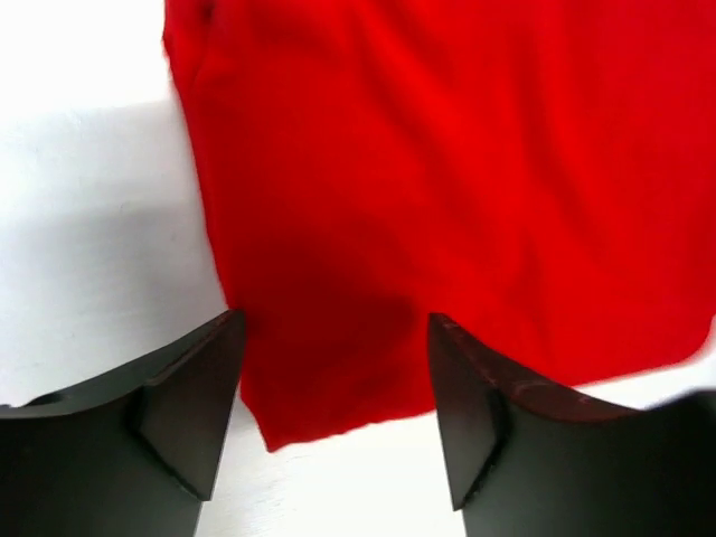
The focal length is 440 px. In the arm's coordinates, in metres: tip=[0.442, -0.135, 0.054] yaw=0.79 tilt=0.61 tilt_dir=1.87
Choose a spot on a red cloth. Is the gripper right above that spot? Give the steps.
Red cloth: pixel (496, 165)
Spot straight below the gripper: (318, 297)
Offset right in the picture ≈ 0.074 m
Offset up in the picture ≈ 0.047 m
Picture right, in the arm's axes = (cos(yaw), sin(yaw)) = (cos(0.79), sin(0.79)) = (0.704, 0.710)
Picture up, in the arm's axes = (-sin(yaw), cos(yaw)) = (-0.710, 0.704)
Move = offset right × picture right + offset up × picture up = 0.074 × (0.704, 0.710) + 0.047 × (-0.710, 0.704) = (0.019, 0.086) m
Goal = tip + move = (0.442, -0.135) + (0.019, 0.086) = (0.461, -0.049) m
Length of the move = √(0.019² + 0.086²) = 0.088 m
Lined up (within 0.02 m)? 0.088 ≥ 0.02, so no
